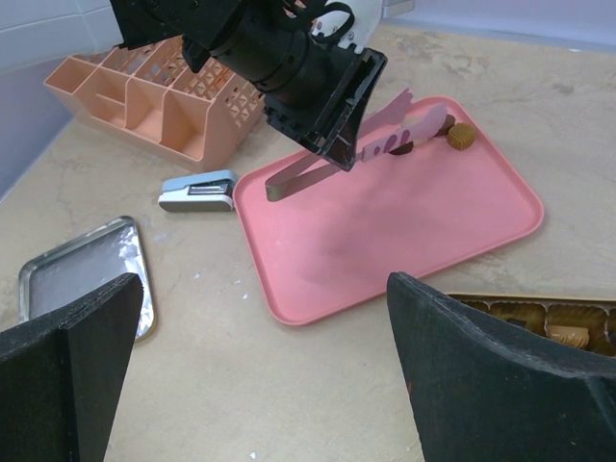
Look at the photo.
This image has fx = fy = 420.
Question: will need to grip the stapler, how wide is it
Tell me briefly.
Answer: Somewhere near 1.9 inches.

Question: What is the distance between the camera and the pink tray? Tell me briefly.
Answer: That's 18.5 inches.

